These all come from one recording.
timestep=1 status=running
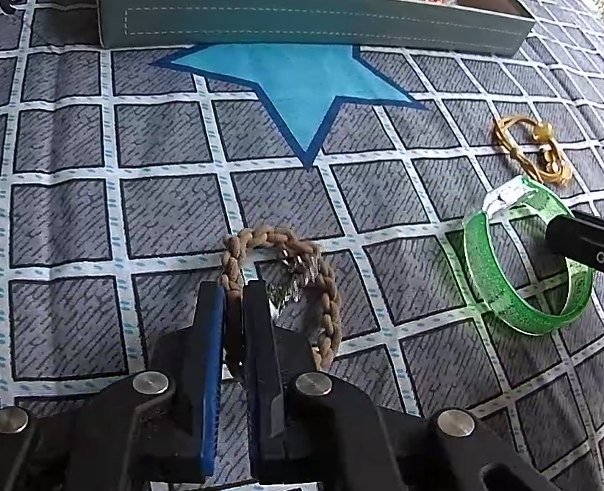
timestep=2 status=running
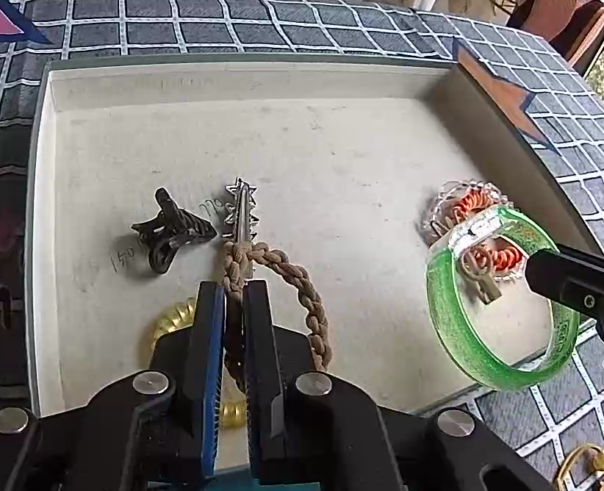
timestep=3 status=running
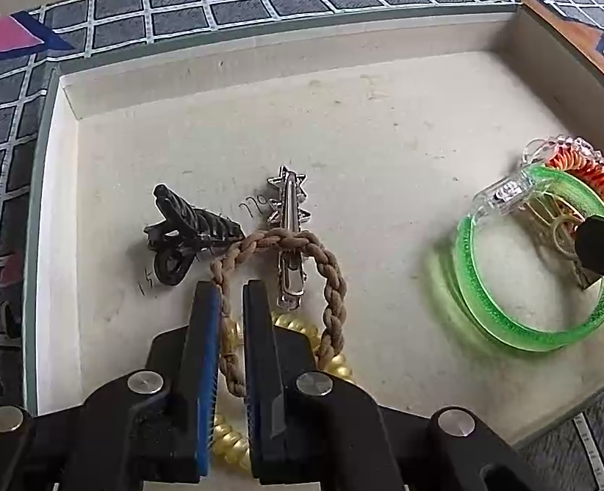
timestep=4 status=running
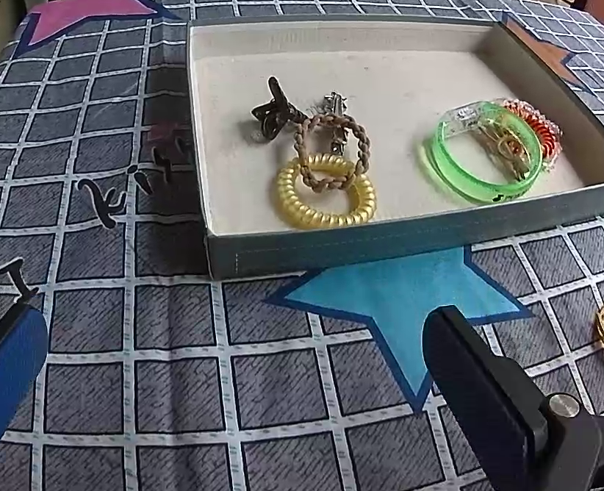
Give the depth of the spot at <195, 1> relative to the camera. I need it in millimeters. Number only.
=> 402
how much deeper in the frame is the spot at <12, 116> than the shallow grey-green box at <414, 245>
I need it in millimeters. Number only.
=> 49
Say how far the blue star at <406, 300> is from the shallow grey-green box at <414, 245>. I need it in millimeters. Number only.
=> 29
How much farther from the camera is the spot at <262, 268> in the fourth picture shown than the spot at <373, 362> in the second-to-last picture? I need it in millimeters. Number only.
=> 63
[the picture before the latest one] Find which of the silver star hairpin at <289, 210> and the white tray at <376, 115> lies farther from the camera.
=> white tray
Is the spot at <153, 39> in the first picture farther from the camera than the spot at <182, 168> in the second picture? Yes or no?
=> no
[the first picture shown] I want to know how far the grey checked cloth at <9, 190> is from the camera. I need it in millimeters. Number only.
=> 143
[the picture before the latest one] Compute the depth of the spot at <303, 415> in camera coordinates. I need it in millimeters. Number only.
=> 77
